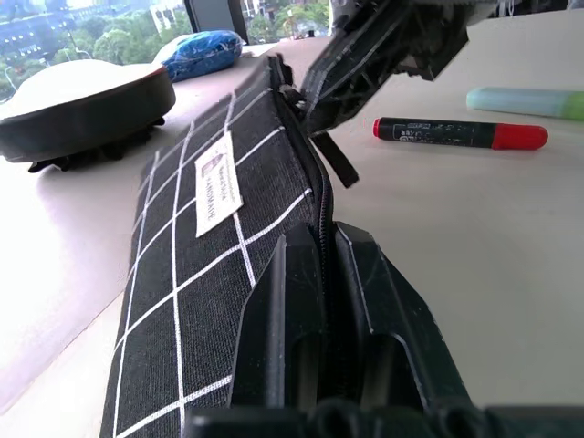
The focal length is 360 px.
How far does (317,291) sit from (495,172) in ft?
0.722

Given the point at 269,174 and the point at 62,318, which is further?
the point at 62,318

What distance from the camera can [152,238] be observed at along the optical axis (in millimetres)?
178

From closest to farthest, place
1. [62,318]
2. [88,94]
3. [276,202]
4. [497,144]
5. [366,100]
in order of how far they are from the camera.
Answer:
1. [276,202]
2. [366,100]
3. [62,318]
4. [497,144]
5. [88,94]

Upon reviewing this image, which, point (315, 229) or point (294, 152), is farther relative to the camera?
point (294, 152)

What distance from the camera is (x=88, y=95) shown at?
1.096ft

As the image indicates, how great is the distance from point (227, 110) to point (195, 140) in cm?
2.6

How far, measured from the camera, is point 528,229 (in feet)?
0.634

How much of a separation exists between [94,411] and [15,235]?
20.7 cm

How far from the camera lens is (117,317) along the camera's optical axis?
202 mm

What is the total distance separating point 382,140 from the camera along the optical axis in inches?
12.06

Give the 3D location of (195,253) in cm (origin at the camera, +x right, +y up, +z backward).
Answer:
(-3.8, -1.4, -14.5)

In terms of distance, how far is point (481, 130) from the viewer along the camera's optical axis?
0.257m

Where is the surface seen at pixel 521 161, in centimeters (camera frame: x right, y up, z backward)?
(15.5, 3.8, -24.3)

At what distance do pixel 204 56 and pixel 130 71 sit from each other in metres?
0.265

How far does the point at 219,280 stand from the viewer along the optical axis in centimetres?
12.7

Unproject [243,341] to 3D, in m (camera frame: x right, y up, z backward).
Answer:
(-0.008, -0.021, -0.062)

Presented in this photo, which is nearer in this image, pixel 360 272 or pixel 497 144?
pixel 360 272

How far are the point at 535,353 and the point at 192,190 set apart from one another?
16.3 cm

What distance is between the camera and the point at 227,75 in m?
0.606

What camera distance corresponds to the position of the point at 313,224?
4.32 inches

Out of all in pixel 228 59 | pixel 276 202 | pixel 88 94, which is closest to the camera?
pixel 276 202

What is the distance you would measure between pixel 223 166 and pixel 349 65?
72 millimetres
